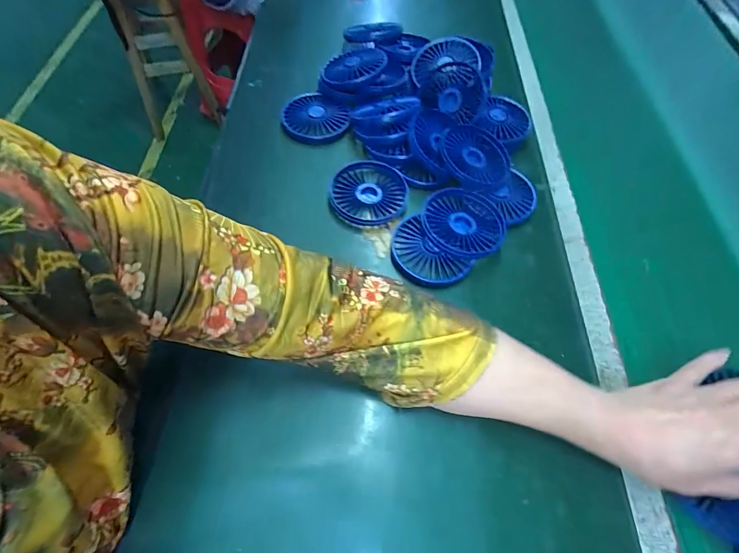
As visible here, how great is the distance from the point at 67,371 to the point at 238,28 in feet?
3.413

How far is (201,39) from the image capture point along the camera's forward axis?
1.038 metres

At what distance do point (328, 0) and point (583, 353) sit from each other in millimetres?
702

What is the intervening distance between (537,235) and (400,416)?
25.0 cm

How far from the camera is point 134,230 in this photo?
0.593 feet

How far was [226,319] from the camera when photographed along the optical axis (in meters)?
0.216

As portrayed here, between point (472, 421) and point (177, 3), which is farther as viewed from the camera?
point (177, 3)

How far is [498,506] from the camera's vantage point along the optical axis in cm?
27.3

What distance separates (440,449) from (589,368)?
163 mm

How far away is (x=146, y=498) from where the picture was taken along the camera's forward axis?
264 mm

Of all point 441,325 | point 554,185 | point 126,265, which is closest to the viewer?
point 126,265

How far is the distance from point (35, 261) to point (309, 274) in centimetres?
13.5

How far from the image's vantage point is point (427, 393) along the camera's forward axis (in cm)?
27.0

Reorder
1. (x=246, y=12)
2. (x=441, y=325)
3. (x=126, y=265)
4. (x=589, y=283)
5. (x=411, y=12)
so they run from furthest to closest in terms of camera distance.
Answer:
(x=246, y=12) > (x=411, y=12) > (x=589, y=283) > (x=441, y=325) > (x=126, y=265)

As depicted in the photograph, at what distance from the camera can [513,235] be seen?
15.59 inches

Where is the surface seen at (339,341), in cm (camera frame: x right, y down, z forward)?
(-2.1, 4.6, 25.3)

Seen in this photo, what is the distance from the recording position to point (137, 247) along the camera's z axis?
0.181 meters

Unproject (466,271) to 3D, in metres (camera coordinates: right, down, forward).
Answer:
(0.099, -0.005, 0.367)

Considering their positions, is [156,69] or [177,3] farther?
[156,69]

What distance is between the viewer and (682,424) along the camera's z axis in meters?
0.260

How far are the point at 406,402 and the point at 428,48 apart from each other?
471 mm

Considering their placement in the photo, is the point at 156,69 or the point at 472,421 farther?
the point at 156,69

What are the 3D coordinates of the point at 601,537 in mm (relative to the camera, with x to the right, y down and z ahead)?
(175, 197, 266)
